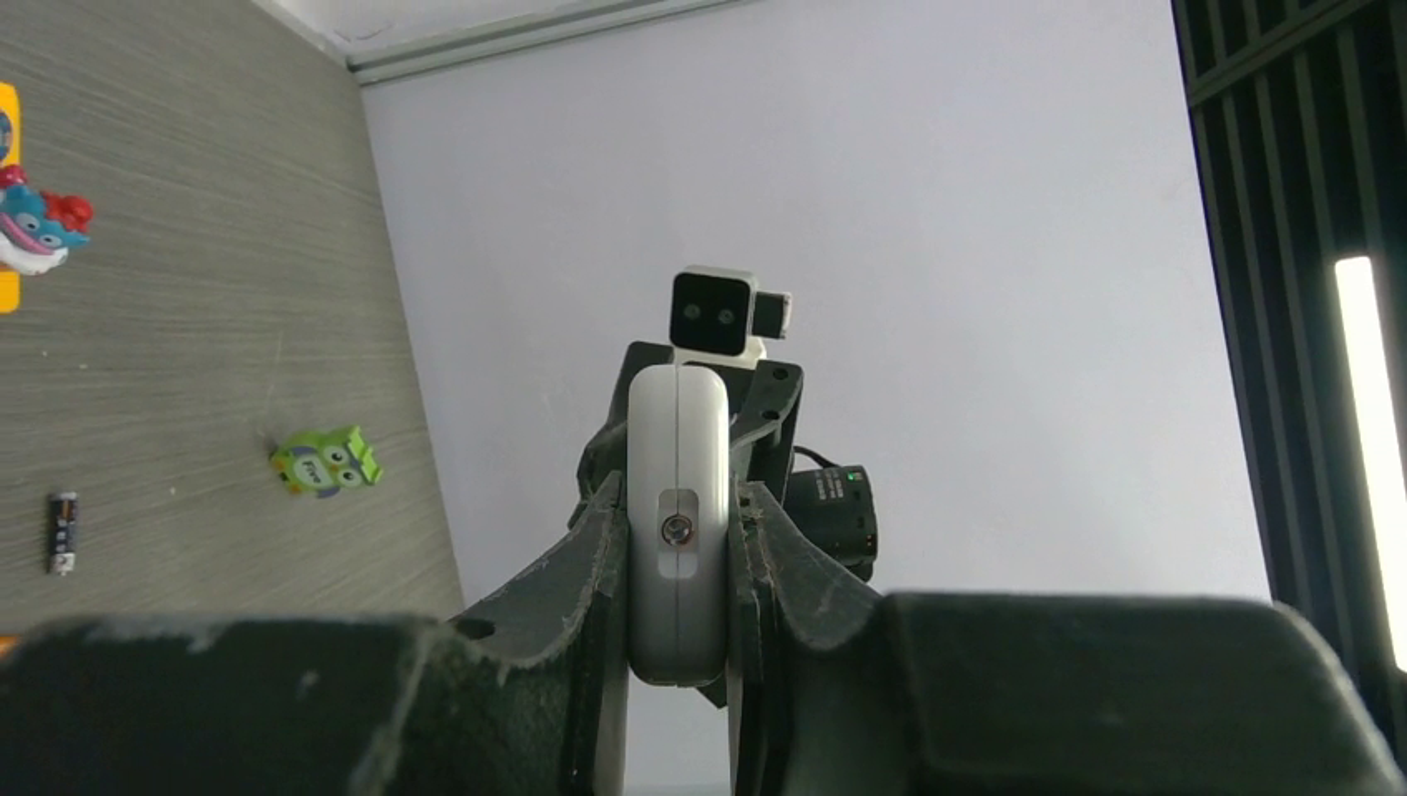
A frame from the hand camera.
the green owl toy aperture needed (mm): 74
